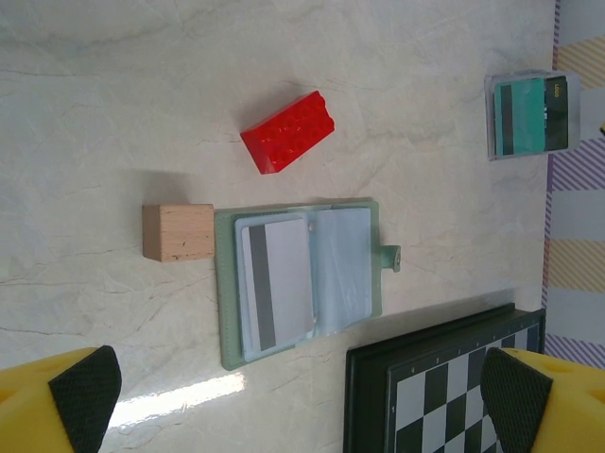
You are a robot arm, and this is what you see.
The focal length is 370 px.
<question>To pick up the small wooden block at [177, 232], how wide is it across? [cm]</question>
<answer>~3.8 cm.</answer>
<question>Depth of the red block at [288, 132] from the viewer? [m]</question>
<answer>~0.247 m.</answer>
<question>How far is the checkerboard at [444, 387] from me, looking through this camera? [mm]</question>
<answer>~348 mm.</answer>
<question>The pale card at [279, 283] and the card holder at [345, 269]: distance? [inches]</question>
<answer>~2.6 in.</answer>
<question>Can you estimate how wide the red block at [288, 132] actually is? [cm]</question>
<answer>~3.2 cm.</answer>
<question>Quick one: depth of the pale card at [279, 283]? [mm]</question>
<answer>~259 mm.</answer>
